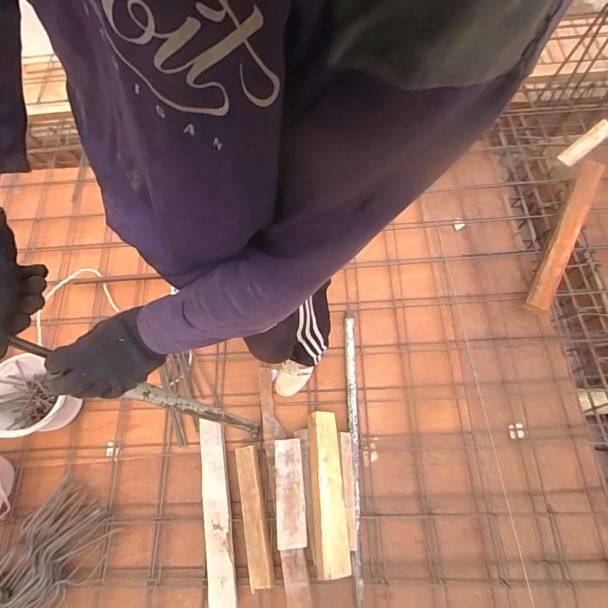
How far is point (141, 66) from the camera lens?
0.612 ft

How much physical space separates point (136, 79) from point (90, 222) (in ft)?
4.996

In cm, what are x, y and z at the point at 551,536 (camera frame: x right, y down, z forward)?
(68.9, 64.8, 101.5)

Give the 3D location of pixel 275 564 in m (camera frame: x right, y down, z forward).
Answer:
(-0.077, 0.712, 0.997)

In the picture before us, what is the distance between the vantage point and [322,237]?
0.828 ft

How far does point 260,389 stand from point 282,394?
73mm

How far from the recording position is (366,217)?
0.768ft

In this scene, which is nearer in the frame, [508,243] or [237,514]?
[237,514]

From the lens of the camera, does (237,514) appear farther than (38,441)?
No

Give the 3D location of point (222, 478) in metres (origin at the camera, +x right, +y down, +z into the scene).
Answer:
(-0.239, 0.509, 1.064)

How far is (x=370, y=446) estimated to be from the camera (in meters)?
1.113

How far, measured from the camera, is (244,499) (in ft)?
3.275

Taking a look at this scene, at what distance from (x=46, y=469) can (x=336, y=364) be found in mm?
999

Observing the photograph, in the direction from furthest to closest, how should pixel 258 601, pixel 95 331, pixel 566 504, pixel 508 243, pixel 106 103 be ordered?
1. pixel 508 243
2. pixel 566 504
3. pixel 258 601
4. pixel 95 331
5. pixel 106 103

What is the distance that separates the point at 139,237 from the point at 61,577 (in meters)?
1.157

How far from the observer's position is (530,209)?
1.528m

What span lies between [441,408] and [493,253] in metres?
0.626

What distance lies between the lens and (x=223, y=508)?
1.030 meters

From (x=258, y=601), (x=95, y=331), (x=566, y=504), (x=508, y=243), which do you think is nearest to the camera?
(x=95, y=331)

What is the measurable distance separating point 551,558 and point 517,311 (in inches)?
28.91

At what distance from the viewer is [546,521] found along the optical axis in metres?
1.033

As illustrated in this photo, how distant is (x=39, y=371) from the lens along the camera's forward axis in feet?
3.782
